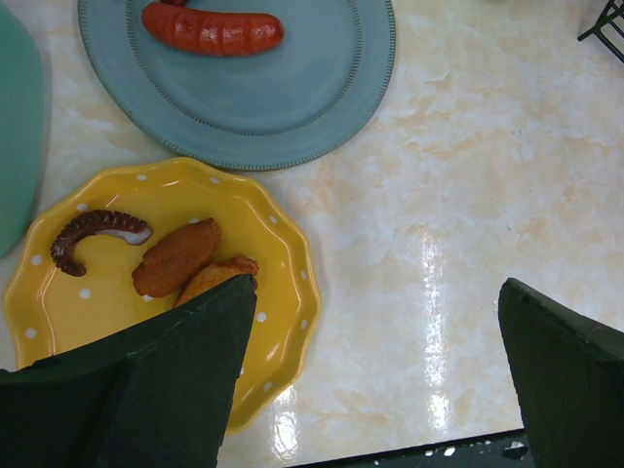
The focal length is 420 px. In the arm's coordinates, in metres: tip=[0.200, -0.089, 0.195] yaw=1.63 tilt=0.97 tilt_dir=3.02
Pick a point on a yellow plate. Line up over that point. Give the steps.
Yellow plate: pixel (65, 311)
Going straight down, the gripper lands at: (316, 277)
Offset right in the image ≈ -0.166 m
Offset up in the image ≈ -0.022 m
Image right, in the arm's axes = (cos(yaw), sin(yaw)) = (cos(1.63), sin(1.63)) = (-0.059, 0.998)
Image up, in the arm's axes = (-sin(yaw), cos(yaw)) = (-0.998, -0.059)
Move = offset right · image right + offset up · image up = -0.166 · (-0.059, 0.998) + (-0.022) · (-0.998, -0.059) = (0.032, -0.164) m
Target = tip + move = (0.200, -0.089) + (0.032, -0.164) = (0.232, -0.253) m
Distance to move = √(0.032² + (-0.164)²) = 0.167 m
Already lined up (within 0.02 m)? 0.167 ≥ 0.02, so no
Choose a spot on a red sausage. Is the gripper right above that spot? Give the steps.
Red sausage: pixel (209, 33)
Going straight down, the gripper lands at: (316, 277)
Offset right in the image ≈ -0.078 m
Offset up in the image ≈ 0.167 m
Image right, in the arm's axes = (cos(yaw), sin(yaw)) = (cos(1.63), sin(1.63)) = (-0.059, 0.998)
Image up, in the arm's axes = (-sin(yaw), cos(yaw)) = (-0.998, -0.059)
Move = offset right · image right + offset up · image up = -0.078 · (-0.059, 0.998) + 0.167 · (-0.998, -0.059) = (-0.162, -0.088) m
Target = tip + move = (0.200, -0.089) + (-0.162, -0.088) = (0.038, -0.177) m
Distance to move = √((-0.162)² + (-0.088)²) = 0.184 m
Lined up (within 0.02 m)? 0.184 ≥ 0.02, so no
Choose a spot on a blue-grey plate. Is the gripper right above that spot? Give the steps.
Blue-grey plate: pixel (254, 112)
Going straight down, the gripper lands at: (316, 277)
Offset right in the image ≈ -0.047 m
Offset up in the image ≈ 0.123 m
Image right, in the arm's axes = (cos(yaw), sin(yaw)) = (cos(1.63), sin(1.63)) = (-0.059, 0.998)
Image up, in the arm's axes = (-sin(yaw), cos(yaw)) = (-0.998, -0.059)
Move = offset right · image right + offset up · image up = -0.047 · (-0.059, 0.998) + 0.123 · (-0.998, -0.059) = (-0.120, -0.054) m
Target = tip + move = (0.200, -0.089) + (-0.120, -0.054) = (0.080, -0.143) m
Distance to move = √((-0.120)² + (-0.054)²) = 0.132 m
Lined up (within 0.02 m)? 0.132 ≥ 0.02, so no
